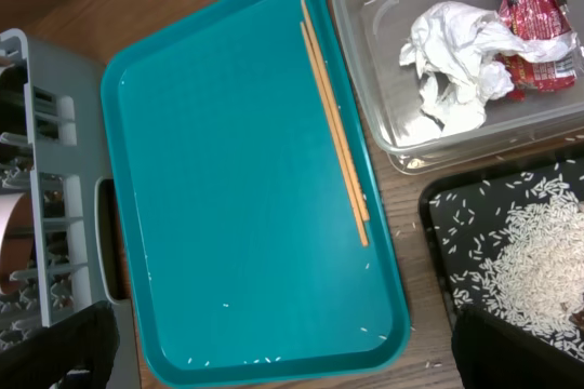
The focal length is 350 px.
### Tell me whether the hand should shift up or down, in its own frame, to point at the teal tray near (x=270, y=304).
down

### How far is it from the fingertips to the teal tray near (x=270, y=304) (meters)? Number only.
0.287

